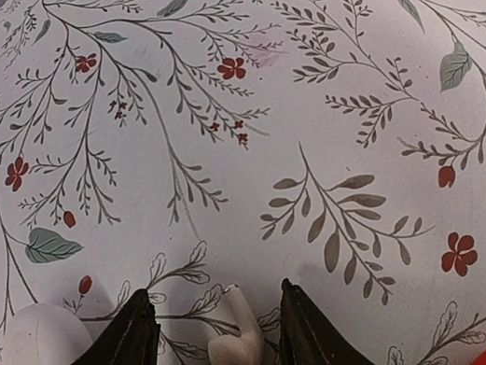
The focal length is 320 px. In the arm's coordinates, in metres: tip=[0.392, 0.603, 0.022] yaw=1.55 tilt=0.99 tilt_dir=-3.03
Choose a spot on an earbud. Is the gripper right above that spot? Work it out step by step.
Earbud: at (235, 338)
Spot straight below the gripper: (222, 302)
Offset right in the image ≈ 0.004 m
Offset up in the image ≈ -0.013 m
Image right, in the arm's axes = (cos(yaw), sin(yaw)) = (cos(1.55), sin(1.55)) = (0.021, 1.000)
Image up, in the arm's axes = (-sin(yaw), cos(yaw)) = (-1.000, 0.021)
Move = offset right × image right + offset up × image up = 0.004 × (0.021, 1.000) + (-0.013) × (-1.000, 0.021) = (0.013, 0.004) m
Goal = tip + move = (0.392, 0.603) + (0.013, 0.004) = (0.405, 0.607) m
Distance to move = √(0.013² + 0.004²) = 0.014 m
Lined up (within 0.02 m)? 0.014 < 0.02, so yes
